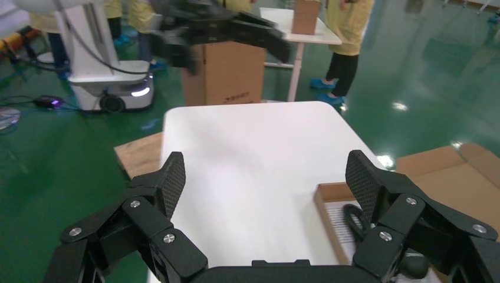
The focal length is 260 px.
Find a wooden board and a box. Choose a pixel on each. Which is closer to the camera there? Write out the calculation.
Wooden board: pixel (138, 153), depth ≈ 160.9 cm
Box: pixel (308, 23), depth ≈ 198.9 cm
Comparison: 160.9 < 198.9
Closer: wooden board
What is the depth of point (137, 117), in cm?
209.7
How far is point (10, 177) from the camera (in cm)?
159.3
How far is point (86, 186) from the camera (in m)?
1.546
